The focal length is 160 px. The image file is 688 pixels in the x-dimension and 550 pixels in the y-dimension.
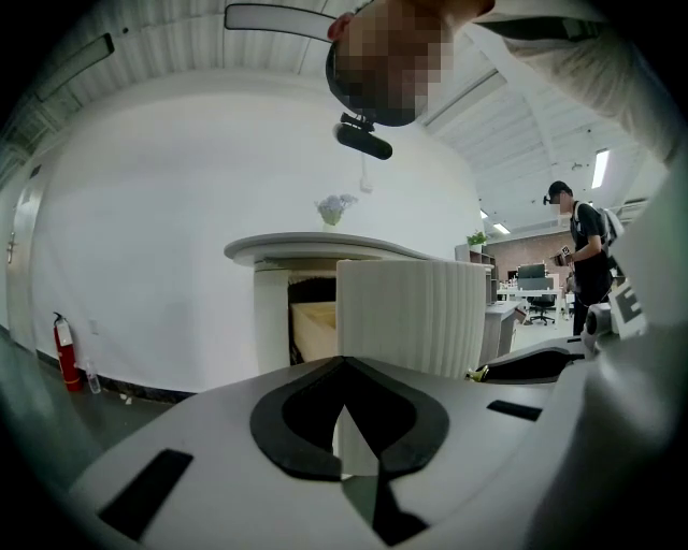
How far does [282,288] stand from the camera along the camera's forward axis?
1.095 ft

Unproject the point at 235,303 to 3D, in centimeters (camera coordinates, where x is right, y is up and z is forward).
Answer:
(-52.0, -13.8, 68.4)

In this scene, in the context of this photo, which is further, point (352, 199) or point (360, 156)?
point (360, 156)

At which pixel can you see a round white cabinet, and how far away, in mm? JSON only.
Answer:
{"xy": [269, 321], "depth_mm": 341}

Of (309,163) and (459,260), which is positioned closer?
(309,163)

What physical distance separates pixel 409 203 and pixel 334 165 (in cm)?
64.6

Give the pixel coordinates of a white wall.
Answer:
[161, 214]

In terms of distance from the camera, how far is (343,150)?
38.78 inches

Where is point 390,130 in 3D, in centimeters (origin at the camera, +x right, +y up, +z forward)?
(44.4, 139.7, 122.5)

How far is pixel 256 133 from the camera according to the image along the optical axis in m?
0.75

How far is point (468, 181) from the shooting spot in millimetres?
1809

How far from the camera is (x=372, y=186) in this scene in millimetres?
1027

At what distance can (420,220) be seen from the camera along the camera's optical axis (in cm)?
123.1

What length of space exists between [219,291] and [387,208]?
1139 millimetres

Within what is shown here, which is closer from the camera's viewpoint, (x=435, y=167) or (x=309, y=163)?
(x=309, y=163)

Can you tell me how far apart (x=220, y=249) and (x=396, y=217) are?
1112 mm

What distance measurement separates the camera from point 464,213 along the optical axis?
5.268 feet

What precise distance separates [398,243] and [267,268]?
37.86 inches

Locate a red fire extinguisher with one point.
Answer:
[65, 349]

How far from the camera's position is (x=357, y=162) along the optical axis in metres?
1.02
